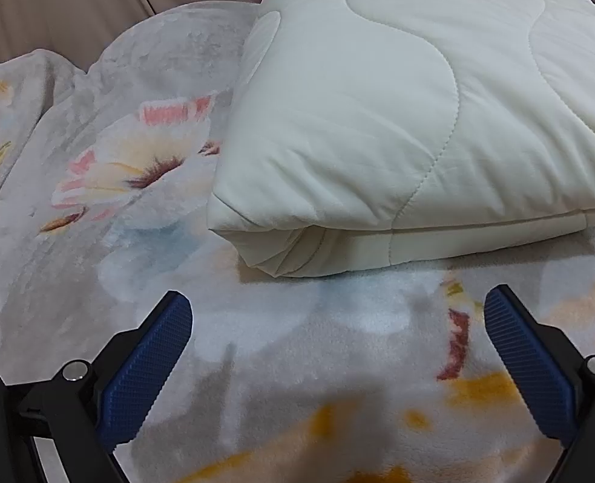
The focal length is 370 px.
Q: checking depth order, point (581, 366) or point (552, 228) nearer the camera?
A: point (581, 366)
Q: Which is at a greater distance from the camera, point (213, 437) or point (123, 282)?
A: point (123, 282)
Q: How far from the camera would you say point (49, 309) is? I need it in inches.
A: 8.2 inches
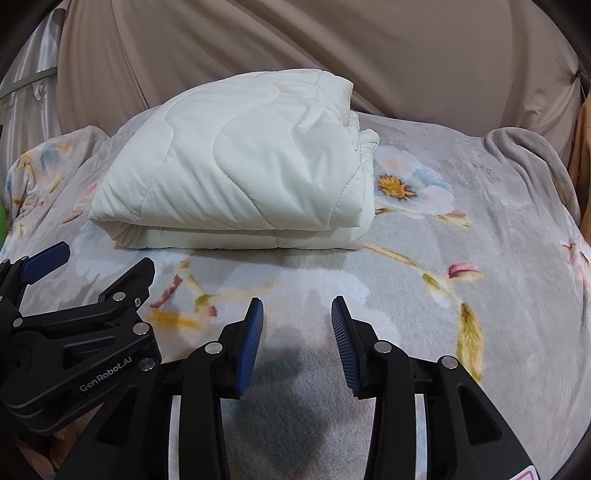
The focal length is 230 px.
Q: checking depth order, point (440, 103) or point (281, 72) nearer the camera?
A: point (281, 72)
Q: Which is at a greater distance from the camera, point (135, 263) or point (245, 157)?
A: point (135, 263)
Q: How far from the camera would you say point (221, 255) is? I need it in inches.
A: 7.3 inches
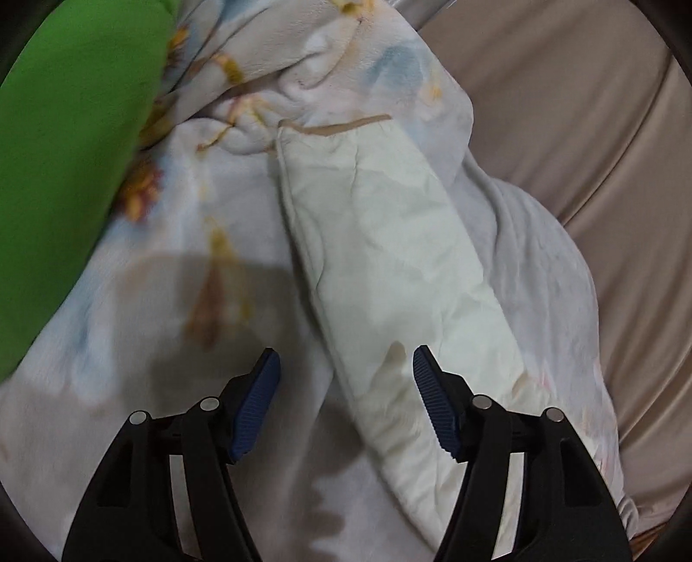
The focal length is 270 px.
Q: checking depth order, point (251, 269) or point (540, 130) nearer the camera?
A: point (251, 269)
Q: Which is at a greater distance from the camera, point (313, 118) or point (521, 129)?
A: point (521, 129)
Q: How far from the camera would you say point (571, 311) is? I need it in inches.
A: 10.9 inches
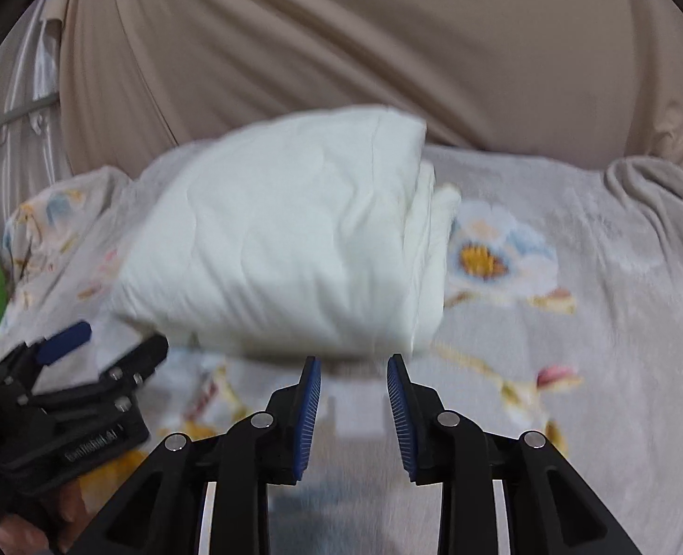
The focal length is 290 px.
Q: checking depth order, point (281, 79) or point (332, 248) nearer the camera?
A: point (332, 248)
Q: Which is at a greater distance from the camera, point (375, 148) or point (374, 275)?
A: point (375, 148)
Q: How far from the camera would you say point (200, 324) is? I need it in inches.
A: 6.4 inches
